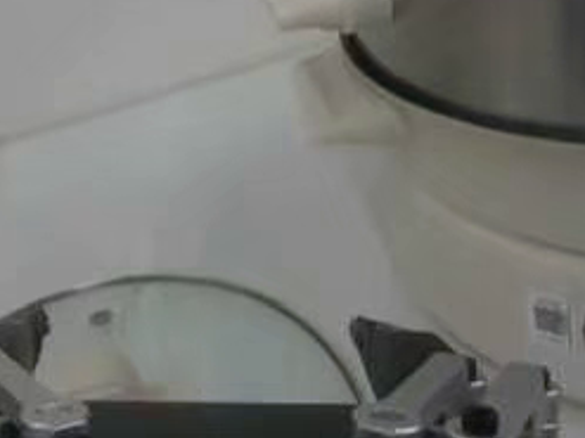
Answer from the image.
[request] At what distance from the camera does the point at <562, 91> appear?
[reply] 0.268m
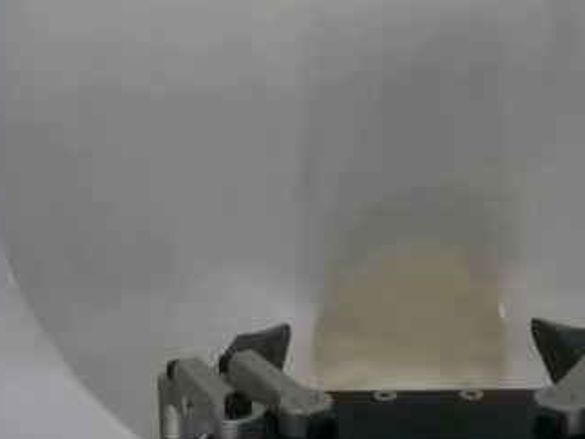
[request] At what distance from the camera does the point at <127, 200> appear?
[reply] 0.253m
